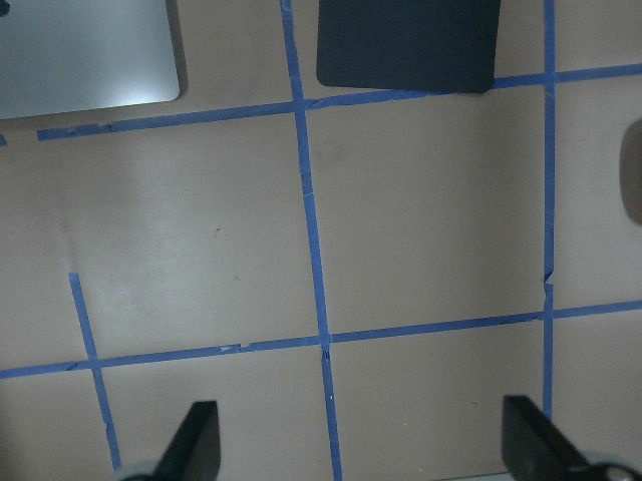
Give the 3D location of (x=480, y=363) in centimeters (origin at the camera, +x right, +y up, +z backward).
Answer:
(16.9, -13.2, -49.9)

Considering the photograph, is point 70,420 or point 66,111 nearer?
point 66,111

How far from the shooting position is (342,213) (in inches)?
18.16

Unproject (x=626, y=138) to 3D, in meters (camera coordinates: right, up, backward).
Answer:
(0.295, 0.099, -0.451)

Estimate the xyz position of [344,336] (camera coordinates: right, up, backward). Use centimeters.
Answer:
(2.2, -10.0, -48.9)

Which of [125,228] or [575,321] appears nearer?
[125,228]

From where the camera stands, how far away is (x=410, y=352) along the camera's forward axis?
19.48 inches

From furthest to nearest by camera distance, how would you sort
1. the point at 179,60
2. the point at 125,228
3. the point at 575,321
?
the point at 575,321, the point at 125,228, the point at 179,60

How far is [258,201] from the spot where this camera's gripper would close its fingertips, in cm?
32.1

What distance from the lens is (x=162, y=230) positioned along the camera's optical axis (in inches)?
18.14

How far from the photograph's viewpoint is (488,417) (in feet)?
1.685

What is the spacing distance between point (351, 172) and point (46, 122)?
29.0cm

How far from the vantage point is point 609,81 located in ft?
1.442

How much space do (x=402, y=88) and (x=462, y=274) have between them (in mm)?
194

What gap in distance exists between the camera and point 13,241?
459 mm

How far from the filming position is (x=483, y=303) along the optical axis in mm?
485

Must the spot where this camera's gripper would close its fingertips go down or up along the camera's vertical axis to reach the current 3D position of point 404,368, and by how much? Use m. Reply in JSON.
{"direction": "down", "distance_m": 0.079}

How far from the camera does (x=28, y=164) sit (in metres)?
0.444

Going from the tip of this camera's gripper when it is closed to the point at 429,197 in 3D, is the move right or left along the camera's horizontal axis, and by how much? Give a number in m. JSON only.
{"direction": "right", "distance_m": 0.093}

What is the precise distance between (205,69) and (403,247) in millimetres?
254

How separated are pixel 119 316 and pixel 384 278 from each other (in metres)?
0.274

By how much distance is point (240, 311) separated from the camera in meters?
0.481

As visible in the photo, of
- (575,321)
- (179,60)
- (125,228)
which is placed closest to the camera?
(179,60)

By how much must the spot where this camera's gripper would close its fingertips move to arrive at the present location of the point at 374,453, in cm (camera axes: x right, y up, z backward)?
(4.6, -18.0, -36.1)

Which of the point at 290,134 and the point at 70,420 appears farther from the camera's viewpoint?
the point at 70,420

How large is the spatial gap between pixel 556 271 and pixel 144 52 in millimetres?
451

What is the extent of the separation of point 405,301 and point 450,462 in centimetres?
20.1
